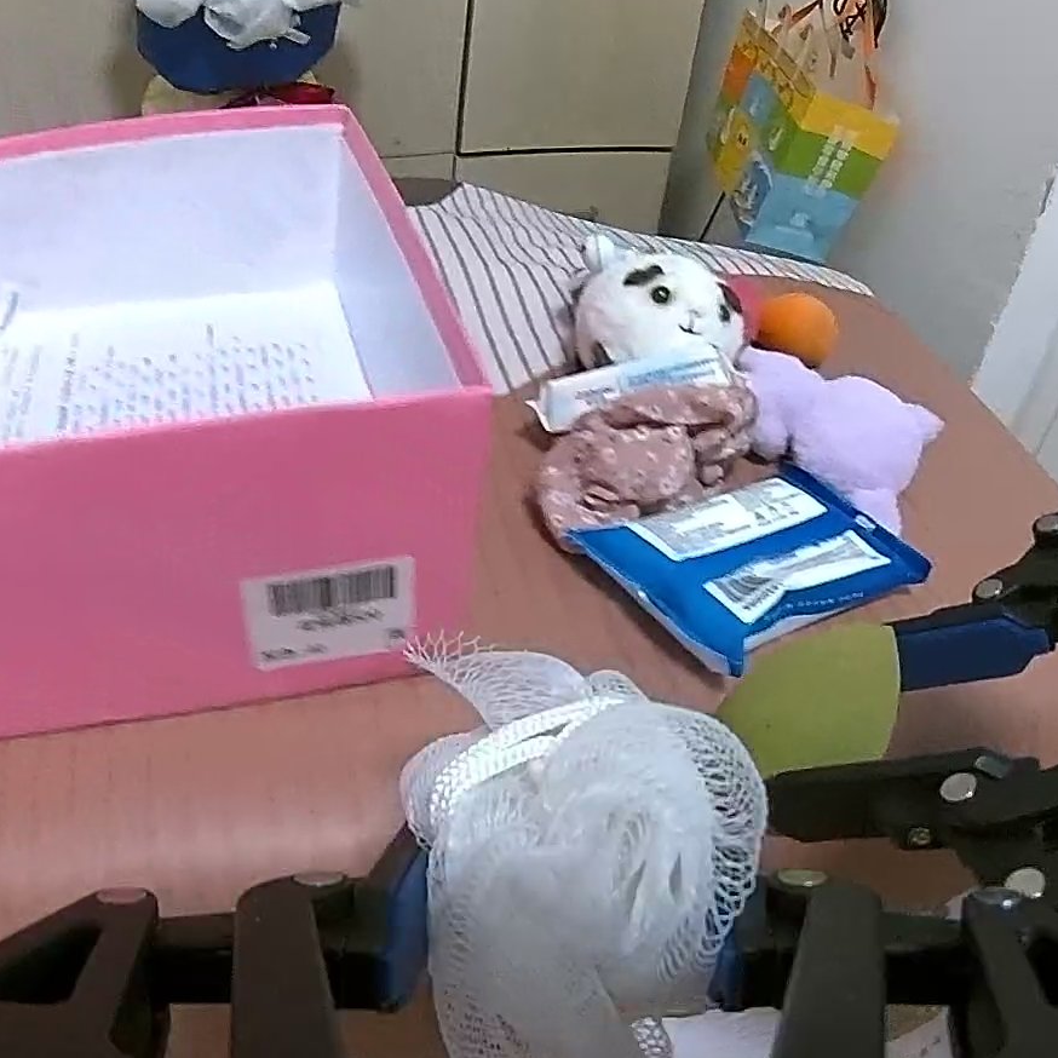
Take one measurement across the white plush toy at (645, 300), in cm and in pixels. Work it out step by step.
Real span ~ 7.5 cm
Endpoints: (576, 300), (739, 300)
Span in the image = 739 - 576 = 163 px
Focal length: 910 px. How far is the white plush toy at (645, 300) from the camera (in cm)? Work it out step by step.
Depth = focal length * real span / span in the image = 910 * 7.5 / 163 = 41.9 cm
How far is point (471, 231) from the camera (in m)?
0.53
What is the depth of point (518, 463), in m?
0.38
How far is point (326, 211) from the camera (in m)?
0.43
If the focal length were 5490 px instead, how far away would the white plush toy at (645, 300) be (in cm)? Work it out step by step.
Depth = focal length * real span / span in the image = 5490 * 7.5 / 163 = 252.6 cm
